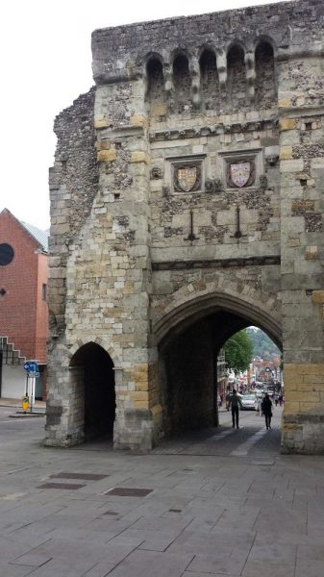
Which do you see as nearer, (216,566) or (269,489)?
(216,566)

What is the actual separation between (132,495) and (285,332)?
6.33m

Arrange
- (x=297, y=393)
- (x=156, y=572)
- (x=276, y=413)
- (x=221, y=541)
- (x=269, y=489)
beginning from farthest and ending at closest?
(x=276, y=413) → (x=297, y=393) → (x=269, y=489) → (x=221, y=541) → (x=156, y=572)

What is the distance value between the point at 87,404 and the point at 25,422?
7326 millimetres

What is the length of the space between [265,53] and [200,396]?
474 inches

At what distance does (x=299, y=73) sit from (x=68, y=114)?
682 centimetres

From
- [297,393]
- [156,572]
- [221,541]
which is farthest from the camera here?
[297,393]

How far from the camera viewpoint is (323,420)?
540 inches

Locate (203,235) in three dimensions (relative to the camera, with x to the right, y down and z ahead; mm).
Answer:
(1138, -1469, 15562)

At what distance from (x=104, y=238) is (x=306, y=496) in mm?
8978

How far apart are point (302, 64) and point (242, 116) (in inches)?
79.0

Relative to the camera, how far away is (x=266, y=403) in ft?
69.5

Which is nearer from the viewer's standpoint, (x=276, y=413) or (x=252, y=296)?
(x=252, y=296)

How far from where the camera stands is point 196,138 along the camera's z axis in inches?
627

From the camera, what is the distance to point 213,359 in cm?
2338

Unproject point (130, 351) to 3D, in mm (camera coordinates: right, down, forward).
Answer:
(-851, 1688, 15156)

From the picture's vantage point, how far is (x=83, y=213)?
1650 centimetres

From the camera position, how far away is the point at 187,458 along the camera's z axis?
13773 millimetres

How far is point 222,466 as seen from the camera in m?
12.6

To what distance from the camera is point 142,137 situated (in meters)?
15.9

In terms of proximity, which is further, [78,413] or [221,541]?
[78,413]

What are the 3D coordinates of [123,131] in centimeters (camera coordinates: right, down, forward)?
(-109, -445, 1600)

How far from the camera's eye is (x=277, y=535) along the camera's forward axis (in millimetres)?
7324
